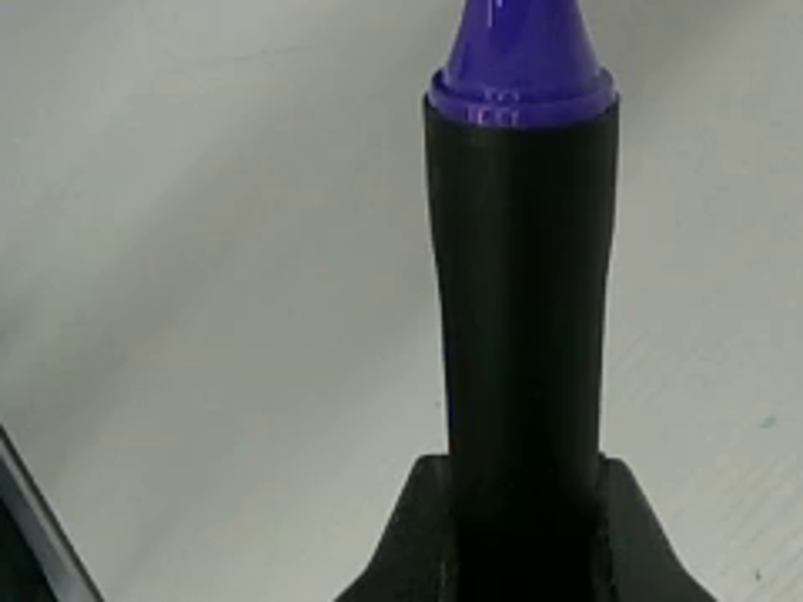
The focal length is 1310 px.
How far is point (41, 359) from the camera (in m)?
0.464
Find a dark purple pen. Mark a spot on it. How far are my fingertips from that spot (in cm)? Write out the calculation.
Where the fingertips would meet: at (532, 493), depth ≈ 14.9 cm
Dark purple pen: at (523, 98), depth ≈ 10.4 cm
Ahead = object depth − fingertip depth = 10.4 − 14.9 = -4.5 cm
Right of the fingertips ≈ 0.0 cm
Down from the fingertips ≈ -3.8 cm
Straight-line distance = √(ahead² + right² + down²) = √((-4.5)² + 0.0² + (-3.8)²) = 5.9 cm
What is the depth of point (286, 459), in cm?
40.2
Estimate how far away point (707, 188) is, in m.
0.367
